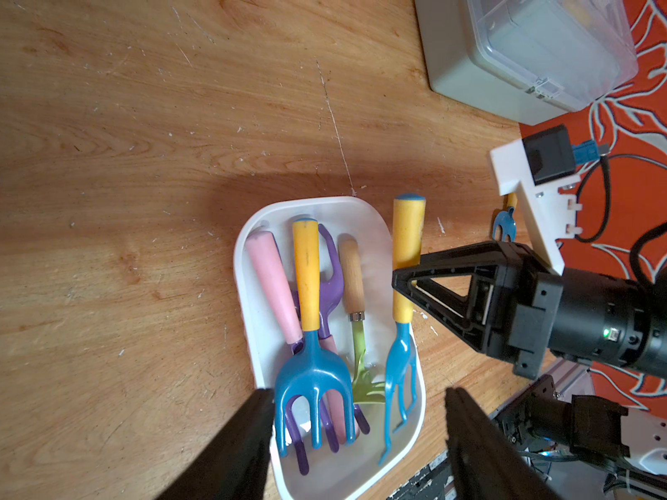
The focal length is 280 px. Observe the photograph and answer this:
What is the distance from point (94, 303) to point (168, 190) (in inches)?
3.99

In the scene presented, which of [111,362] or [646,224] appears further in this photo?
[646,224]

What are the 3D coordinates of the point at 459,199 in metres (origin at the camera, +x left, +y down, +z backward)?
(-0.229, -0.086, -0.487)

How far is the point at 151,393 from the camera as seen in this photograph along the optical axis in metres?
0.240

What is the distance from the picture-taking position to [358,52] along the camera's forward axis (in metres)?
0.415

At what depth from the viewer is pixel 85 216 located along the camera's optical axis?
0.237 metres

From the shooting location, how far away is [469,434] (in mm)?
73

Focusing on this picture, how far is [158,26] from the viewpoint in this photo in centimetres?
28.3

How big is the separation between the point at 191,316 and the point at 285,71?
283 mm

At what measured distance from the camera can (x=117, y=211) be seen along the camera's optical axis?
0.247m

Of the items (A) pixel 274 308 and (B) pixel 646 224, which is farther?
(B) pixel 646 224

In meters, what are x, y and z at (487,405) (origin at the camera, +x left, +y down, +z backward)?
(-0.248, 0.234, -0.438)

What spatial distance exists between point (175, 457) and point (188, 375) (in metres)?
0.058

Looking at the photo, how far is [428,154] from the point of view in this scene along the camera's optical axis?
1.515ft

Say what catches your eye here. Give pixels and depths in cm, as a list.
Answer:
- storage box (239, 268): 22.2 cm
- rake (399, 368): 25.6 cm

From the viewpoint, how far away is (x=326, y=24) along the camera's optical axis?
0.391 m

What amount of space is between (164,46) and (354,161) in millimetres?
230

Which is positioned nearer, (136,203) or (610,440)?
(136,203)
